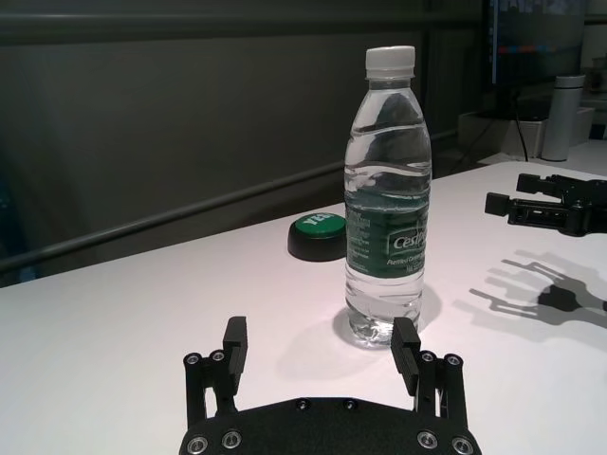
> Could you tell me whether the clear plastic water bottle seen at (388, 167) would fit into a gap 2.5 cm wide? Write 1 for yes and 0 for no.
0
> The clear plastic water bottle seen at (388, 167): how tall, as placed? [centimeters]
22.3 cm
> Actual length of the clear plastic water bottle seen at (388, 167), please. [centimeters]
22.7 cm
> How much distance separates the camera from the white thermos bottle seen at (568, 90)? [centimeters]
95.6 cm
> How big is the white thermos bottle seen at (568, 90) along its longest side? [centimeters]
22.2 cm
